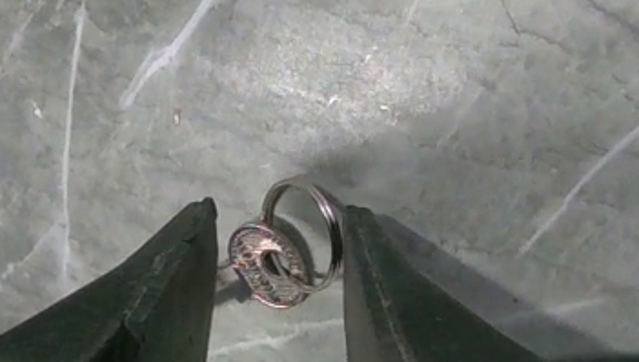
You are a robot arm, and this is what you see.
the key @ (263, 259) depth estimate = 0.17 metres.
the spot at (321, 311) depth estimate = 0.17 metres.
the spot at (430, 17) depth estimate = 0.14 metres.
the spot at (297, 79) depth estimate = 0.15 metres.
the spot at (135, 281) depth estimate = 0.10 metres.
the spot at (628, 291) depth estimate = 0.13 metres.
